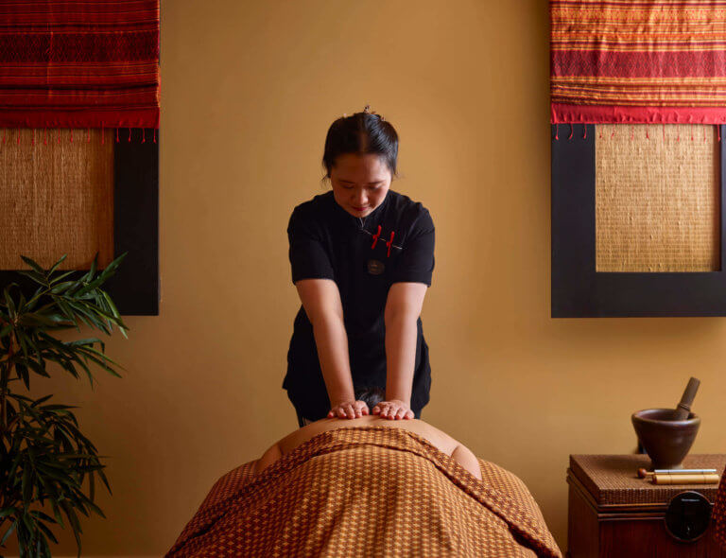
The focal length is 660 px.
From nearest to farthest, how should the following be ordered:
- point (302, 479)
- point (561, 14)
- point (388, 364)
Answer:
point (302, 479)
point (388, 364)
point (561, 14)

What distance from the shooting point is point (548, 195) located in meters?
2.54

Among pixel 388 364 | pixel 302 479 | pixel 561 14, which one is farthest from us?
pixel 561 14

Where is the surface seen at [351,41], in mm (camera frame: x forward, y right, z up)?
(2488, -44, 894)

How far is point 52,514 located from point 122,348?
0.69 metres

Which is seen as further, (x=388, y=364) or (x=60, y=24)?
(x=60, y=24)

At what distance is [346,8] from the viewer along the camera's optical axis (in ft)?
8.16

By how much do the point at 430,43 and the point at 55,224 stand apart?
5.11 ft

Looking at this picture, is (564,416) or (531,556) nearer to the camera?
(531,556)

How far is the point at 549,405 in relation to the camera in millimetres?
2562

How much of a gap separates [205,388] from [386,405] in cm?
116

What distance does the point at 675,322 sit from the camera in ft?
8.41

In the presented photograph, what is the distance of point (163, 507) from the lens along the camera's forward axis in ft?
8.34

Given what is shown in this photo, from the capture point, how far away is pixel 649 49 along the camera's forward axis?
240 centimetres

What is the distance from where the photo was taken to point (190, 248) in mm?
2508

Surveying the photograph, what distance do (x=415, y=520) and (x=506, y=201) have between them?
1.68 meters

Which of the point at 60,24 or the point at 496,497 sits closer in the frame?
the point at 496,497

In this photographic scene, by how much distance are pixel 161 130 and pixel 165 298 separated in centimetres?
63

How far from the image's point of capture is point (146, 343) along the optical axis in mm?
2520

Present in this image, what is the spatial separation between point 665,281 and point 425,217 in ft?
3.52

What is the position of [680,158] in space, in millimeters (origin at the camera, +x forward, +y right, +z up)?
(2432, 1166, 443)

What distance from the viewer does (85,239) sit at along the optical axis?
8.05ft

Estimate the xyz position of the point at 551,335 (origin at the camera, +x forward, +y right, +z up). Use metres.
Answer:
(2.55, 0.73, -0.22)
